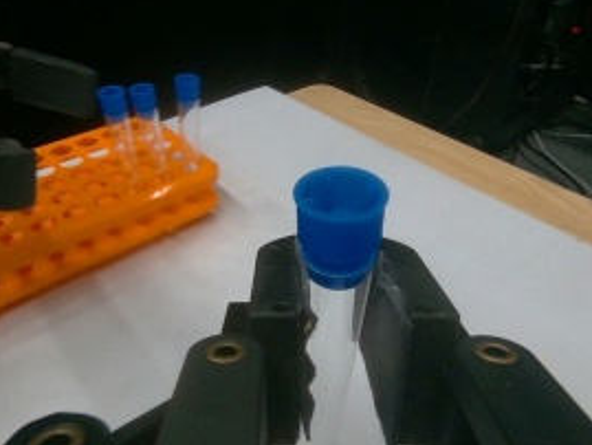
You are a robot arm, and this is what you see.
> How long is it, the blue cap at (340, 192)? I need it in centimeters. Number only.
1.9
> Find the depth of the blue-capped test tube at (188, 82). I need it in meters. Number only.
0.324
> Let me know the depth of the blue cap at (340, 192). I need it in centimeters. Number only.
7.3
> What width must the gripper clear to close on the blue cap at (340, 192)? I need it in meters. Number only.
0.012
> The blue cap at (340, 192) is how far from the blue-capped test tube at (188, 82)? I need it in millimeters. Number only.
282
